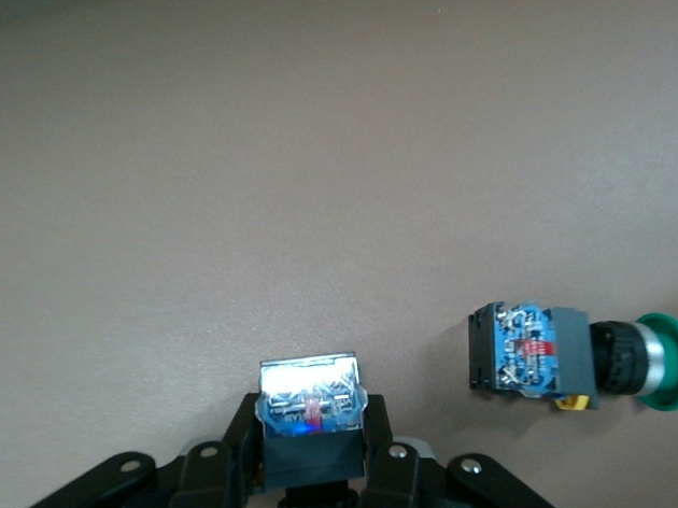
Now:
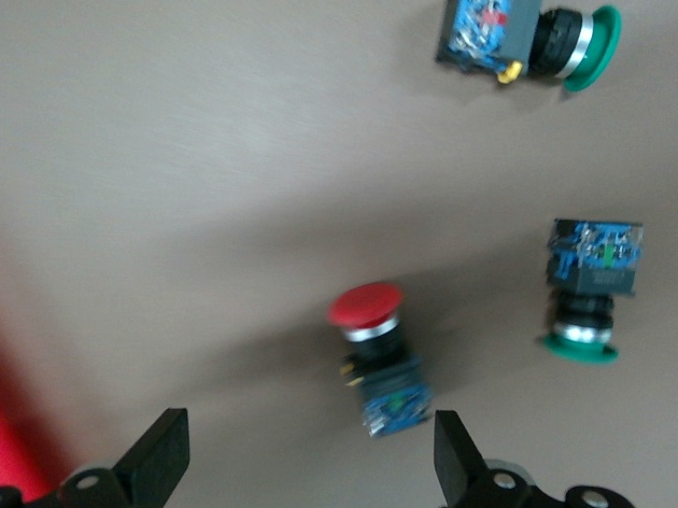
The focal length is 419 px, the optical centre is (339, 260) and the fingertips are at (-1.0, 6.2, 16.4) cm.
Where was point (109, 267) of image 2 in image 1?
out of view
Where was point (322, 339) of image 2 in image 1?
out of view
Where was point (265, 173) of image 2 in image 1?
out of view
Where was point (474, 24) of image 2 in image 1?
[517, 358]
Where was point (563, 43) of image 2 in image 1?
[632, 365]
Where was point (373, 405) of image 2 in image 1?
out of view
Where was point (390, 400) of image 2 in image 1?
out of view
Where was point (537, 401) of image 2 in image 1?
out of view
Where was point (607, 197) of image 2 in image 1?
out of view
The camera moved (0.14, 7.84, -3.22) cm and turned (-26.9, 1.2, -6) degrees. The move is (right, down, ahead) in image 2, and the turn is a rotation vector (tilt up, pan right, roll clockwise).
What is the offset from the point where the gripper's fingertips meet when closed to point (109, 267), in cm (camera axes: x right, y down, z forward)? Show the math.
In image 1: out of view, so can't triangulate
Depth ~ 22.4 cm
Right of the camera = (x - centre x) * depth / focal length = (109 - 339) * 22.4 / 419 = -12.3 cm
Down from the camera = (y - centre y) * depth / focal length = (267 - 260) * 22.4 / 419 = 0.4 cm
From the fingertips = (right, down, depth) - fingertips = (-12.3, 0.4, 22.4) - (-1.0, 6.2, 16.4) = (-11.3, -5.8, 6.0) cm
Would the fingertips close on that exact spot? no
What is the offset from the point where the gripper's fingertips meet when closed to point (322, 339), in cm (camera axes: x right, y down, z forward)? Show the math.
In image 1: out of view, so can't triangulate
Depth ~ 24.3 cm
Right of the camera = (x - centre x) * depth / focal length = (322 - 339) * 24.3 / 419 = -1.0 cm
Down from the camera = (y - centre y) * depth / focal length = (339 - 260) * 24.3 / 419 = 4.6 cm
From the fingertips = (right, down, depth) - fingertips = (-1.0, 4.6, 24.3) - (-1.0, 6.2, 16.4) = (0.0, -1.6, 7.9) cm
Would the fingertips close on that exact spot? no
